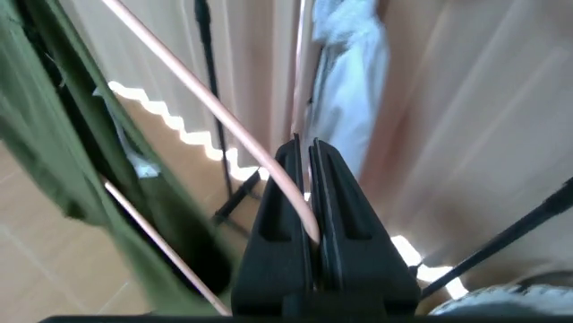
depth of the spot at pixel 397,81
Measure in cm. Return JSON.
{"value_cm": 59}
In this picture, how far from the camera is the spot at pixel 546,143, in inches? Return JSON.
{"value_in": 21}
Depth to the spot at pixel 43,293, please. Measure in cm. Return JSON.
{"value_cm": 100}
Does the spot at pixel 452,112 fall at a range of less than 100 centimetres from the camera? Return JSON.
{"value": true}
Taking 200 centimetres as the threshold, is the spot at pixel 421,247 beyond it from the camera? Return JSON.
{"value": false}
